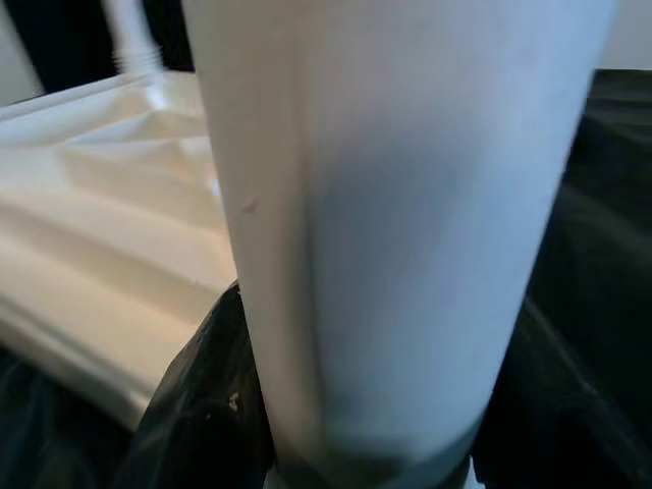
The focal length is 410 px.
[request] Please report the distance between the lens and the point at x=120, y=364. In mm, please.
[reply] 136 mm.
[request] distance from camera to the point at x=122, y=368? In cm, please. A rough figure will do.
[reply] 13 cm.
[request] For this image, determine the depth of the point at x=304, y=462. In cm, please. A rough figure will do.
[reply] 6 cm.
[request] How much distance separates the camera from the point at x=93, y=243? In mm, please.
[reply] 185 mm.
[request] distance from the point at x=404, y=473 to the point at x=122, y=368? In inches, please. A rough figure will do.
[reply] 4 in.
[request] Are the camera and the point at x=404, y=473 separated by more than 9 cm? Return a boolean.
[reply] False
